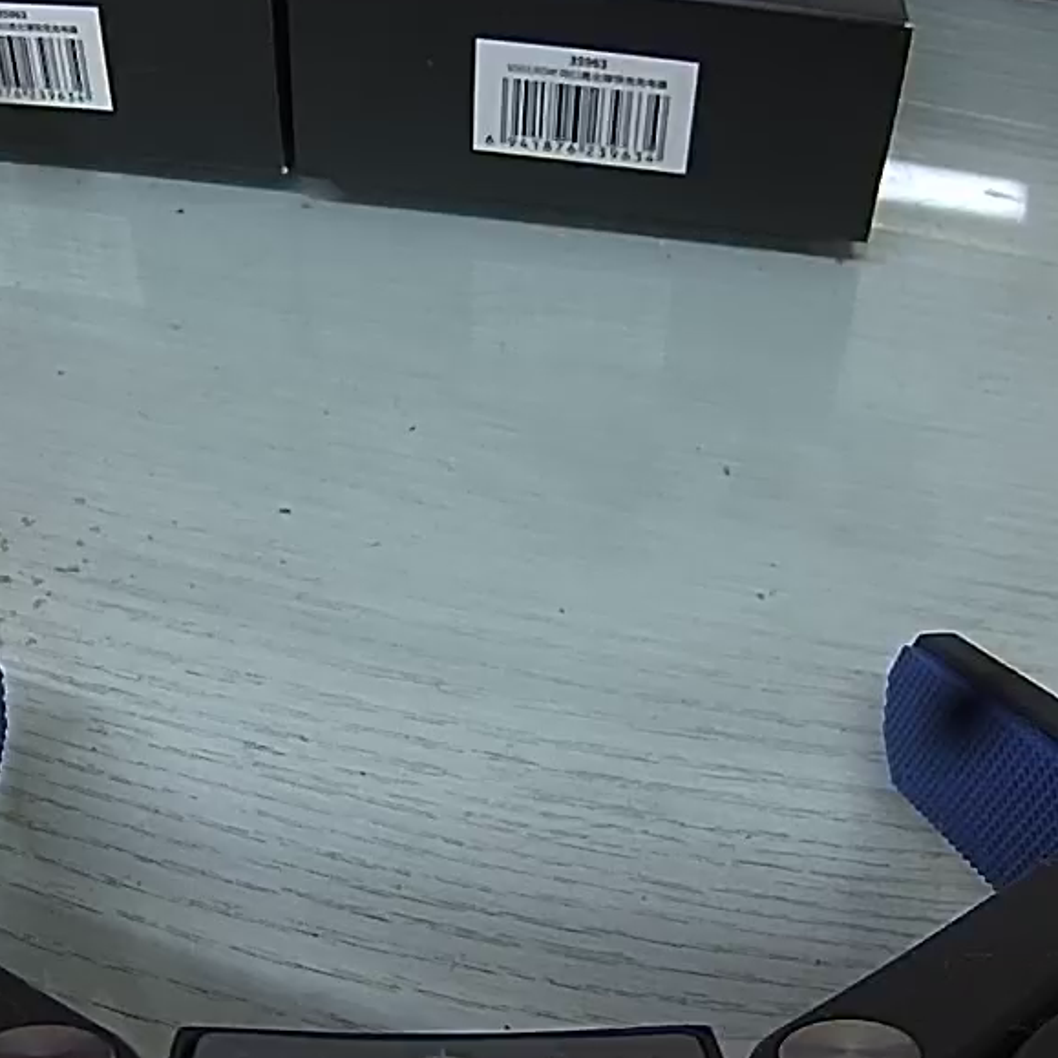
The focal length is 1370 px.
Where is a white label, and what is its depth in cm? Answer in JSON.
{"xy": [534, 99], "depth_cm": 22.4}
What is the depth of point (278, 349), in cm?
21.4
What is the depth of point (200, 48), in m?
0.231
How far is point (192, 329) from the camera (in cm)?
21.8
